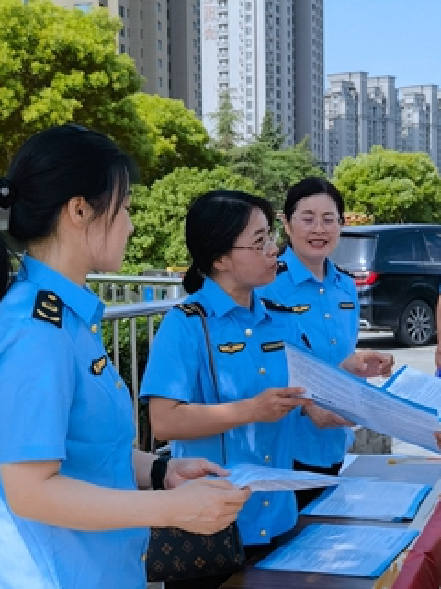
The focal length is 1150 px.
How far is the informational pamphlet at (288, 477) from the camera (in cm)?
200.0
